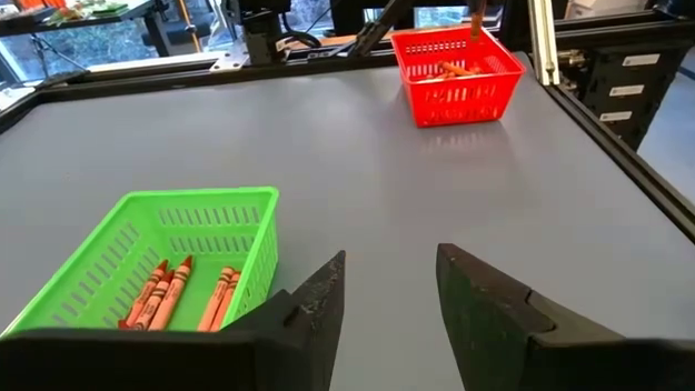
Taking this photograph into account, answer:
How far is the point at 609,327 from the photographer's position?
0.20 metres

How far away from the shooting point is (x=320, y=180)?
33.2 cm

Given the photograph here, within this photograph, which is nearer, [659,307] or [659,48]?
[659,307]

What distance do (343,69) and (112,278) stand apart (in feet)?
1.34

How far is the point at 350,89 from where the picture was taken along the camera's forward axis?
47.6cm

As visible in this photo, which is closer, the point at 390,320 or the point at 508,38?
the point at 390,320

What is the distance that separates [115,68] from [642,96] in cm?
84.5

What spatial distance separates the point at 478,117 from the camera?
0.37m

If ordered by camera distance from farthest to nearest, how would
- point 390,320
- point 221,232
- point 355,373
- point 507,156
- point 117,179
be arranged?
point 117,179
point 507,156
point 221,232
point 390,320
point 355,373

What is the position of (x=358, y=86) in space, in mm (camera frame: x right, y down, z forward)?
(15, -146, 480)

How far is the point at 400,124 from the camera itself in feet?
1.29

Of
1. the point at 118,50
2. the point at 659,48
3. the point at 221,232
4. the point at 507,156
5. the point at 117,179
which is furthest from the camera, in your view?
the point at 118,50

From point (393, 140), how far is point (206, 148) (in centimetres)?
20.5

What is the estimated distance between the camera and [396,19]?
1.595 ft

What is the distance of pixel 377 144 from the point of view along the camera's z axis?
368 mm

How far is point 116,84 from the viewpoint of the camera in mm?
552

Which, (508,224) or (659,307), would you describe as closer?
(659,307)

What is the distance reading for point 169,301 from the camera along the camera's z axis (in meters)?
0.23

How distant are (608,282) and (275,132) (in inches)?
13.12

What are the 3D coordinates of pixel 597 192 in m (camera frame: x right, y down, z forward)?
(0.199, -0.002, 0.283)

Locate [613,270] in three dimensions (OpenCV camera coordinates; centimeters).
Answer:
(17.0, 4.8, 22.7)

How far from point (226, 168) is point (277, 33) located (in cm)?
26.3

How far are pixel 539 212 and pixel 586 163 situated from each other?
3.29 inches
